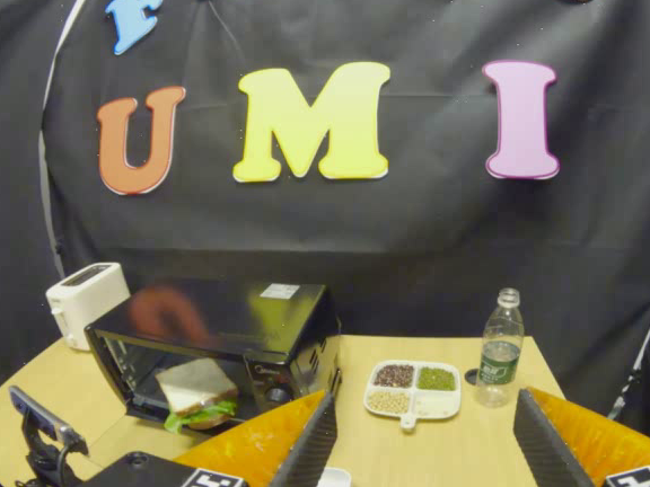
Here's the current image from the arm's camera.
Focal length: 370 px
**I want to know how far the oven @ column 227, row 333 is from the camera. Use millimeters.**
439 millimeters.

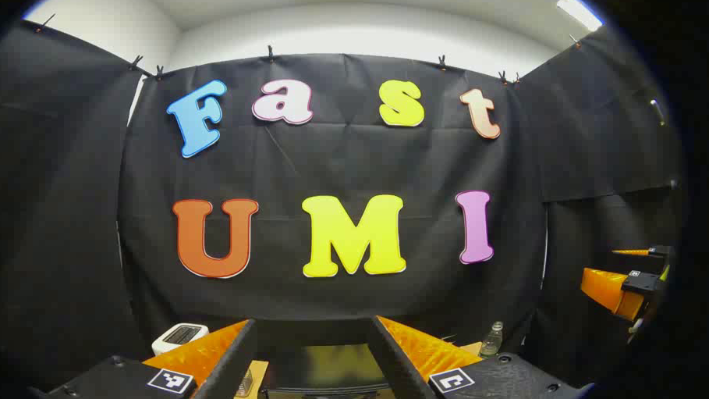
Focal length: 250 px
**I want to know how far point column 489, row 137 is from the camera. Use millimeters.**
886 millimeters.

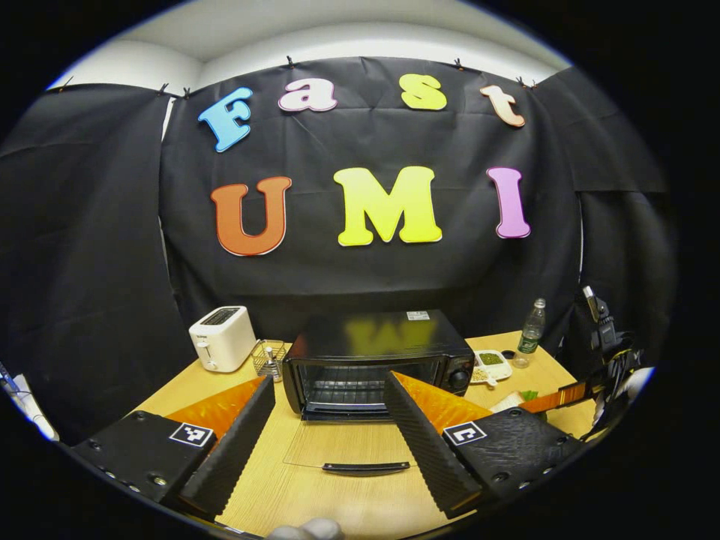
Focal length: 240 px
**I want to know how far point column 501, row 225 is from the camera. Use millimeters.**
699 millimeters.

